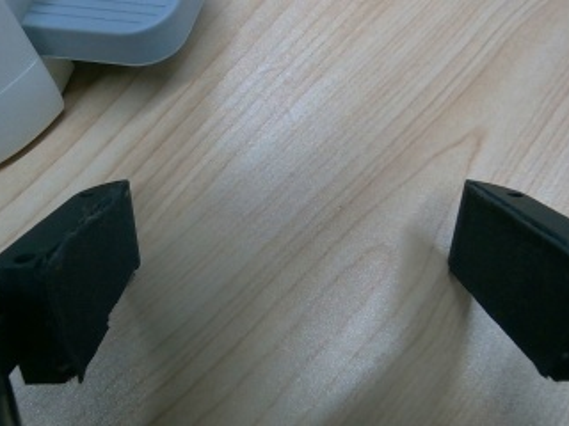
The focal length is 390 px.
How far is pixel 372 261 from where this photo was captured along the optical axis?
0.339ft

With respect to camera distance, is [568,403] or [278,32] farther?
[278,32]

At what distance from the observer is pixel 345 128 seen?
0.12m

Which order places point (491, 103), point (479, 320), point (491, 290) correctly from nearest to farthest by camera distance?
1. point (491, 290)
2. point (479, 320)
3. point (491, 103)

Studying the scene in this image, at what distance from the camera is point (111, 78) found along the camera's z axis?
0.405 feet

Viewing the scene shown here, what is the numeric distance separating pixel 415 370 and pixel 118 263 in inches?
2.88

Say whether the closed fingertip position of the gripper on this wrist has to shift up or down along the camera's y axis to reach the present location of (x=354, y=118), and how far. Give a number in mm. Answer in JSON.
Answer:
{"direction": "up", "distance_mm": 32}

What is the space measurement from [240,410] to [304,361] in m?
0.02

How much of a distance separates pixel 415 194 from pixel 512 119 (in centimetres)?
4.4

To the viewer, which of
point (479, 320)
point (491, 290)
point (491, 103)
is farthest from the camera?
point (491, 103)

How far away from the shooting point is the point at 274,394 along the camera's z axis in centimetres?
8.9

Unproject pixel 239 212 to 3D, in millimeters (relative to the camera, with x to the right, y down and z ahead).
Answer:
(-13, 0, 107)

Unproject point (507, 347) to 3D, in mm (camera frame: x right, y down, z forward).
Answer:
(55, 33, 96)

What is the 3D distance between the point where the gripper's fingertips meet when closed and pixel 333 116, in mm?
35

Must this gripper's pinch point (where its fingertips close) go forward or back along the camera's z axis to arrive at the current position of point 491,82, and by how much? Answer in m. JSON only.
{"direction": "forward", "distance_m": 0.018}

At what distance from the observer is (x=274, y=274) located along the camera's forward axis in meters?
0.10

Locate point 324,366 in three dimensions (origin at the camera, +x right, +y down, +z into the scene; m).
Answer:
(0.009, 0.037, 0.092)

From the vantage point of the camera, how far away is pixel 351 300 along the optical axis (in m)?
0.10

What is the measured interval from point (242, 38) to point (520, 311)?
0.12 metres

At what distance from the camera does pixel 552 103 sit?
0.13 metres

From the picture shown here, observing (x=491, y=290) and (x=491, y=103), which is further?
(x=491, y=103)

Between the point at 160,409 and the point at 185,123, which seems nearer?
the point at 160,409

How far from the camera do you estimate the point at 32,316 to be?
0.06 metres

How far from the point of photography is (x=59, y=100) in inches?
4.34

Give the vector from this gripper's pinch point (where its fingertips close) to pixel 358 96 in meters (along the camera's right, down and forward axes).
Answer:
(0.018, -0.040, 0.013)

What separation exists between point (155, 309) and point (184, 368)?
0.053 feet
